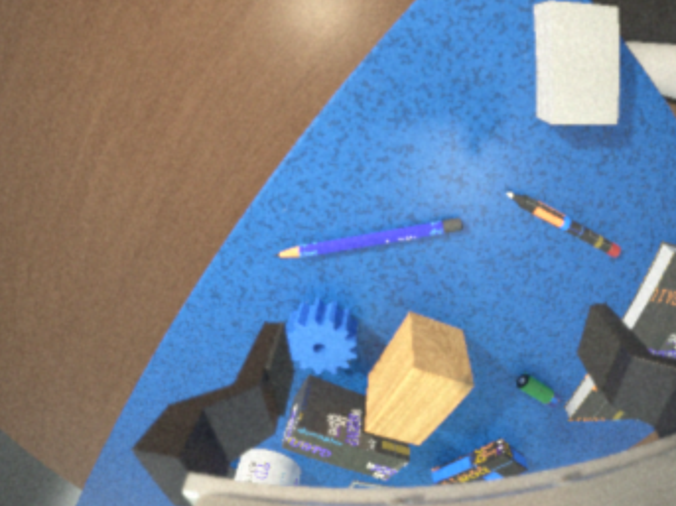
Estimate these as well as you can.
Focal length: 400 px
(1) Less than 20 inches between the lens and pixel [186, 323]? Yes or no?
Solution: yes
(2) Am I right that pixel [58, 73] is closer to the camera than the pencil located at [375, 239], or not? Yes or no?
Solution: no
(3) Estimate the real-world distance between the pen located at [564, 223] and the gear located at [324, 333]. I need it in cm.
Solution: 17.1 centimetres
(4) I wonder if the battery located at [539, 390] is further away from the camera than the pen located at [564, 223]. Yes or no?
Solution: yes
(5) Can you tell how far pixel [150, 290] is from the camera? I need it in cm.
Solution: 143.5 centimetres
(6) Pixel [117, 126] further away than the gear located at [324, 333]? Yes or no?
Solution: yes
